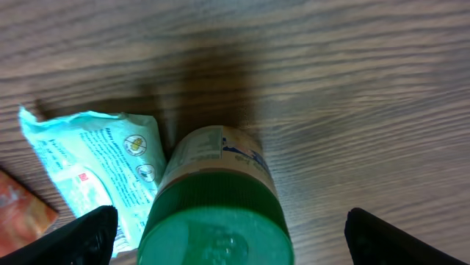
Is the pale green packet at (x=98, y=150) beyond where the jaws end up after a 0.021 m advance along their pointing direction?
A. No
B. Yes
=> B
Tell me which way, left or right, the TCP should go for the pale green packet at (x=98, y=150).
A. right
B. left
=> B
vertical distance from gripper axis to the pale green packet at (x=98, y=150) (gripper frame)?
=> 0.005 m up
